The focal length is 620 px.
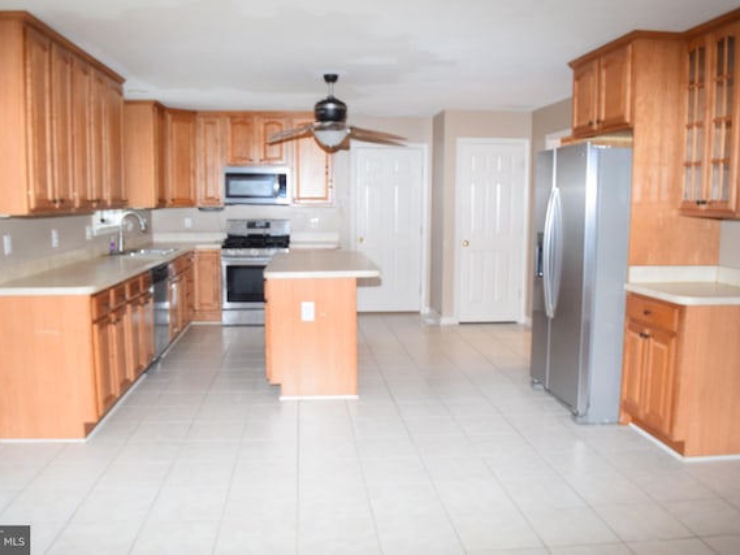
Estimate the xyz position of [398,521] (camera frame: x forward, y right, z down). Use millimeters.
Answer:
(2724, 125, 1069)

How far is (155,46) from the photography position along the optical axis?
13.4 feet

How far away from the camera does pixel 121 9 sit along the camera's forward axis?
10.9 ft

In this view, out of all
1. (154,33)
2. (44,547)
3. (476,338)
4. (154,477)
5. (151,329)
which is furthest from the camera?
(476,338)

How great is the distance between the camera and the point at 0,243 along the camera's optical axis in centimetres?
367

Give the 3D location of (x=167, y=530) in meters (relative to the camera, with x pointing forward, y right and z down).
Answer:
(2.62, -0.86, 1.08)

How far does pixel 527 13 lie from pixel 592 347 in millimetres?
2025

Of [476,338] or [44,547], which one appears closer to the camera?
[44,547]

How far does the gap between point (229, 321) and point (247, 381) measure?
221cm

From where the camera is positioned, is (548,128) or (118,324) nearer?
(118,324)

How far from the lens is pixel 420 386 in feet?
15.5

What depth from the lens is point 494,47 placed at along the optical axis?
13.5ft

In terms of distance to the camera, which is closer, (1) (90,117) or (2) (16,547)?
(2) (16,547)

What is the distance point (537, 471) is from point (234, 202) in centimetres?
486

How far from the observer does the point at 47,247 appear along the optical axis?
14.3 feet

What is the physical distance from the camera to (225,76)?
16.5 feet

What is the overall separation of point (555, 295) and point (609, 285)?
1.33 feet

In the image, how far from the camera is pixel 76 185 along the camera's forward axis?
4.11 m

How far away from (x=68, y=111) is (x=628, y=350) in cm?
387

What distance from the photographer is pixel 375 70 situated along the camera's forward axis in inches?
191

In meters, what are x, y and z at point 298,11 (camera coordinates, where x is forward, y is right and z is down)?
(3.35, -0.39, -1.44)

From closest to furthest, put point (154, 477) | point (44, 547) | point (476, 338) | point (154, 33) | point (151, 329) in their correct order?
point (44, 547)
point (154, 477)
point (154, 33)
point (151, 329)
point (476, 338)

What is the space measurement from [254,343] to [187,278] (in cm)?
119
